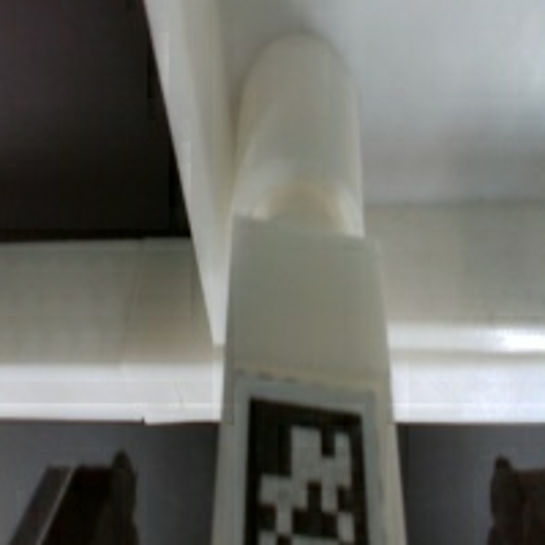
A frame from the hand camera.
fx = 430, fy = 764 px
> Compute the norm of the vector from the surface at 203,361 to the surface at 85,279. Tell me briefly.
Close to 4.8 centimetres.
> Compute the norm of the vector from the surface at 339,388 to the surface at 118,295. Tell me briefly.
Close to 9.5 centimetres.
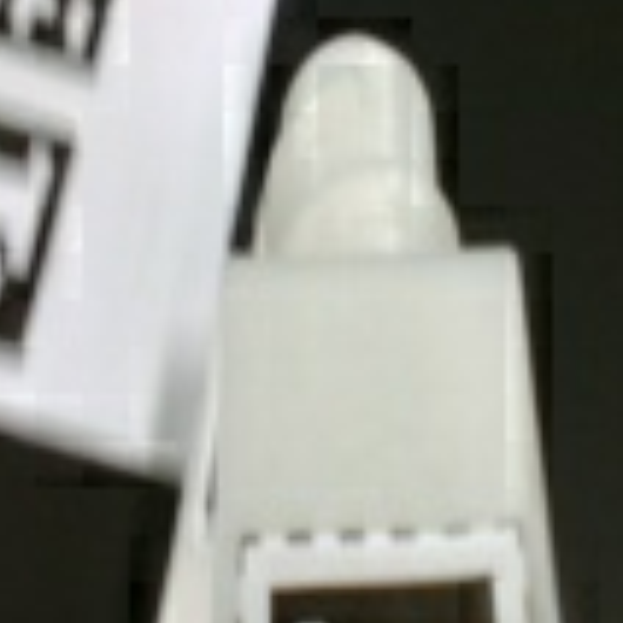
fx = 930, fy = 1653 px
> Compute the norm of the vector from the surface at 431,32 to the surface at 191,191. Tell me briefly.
Close to 8.2 centimetres.
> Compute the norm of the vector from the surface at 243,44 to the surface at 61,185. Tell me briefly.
Close to 6.1 centimetres.
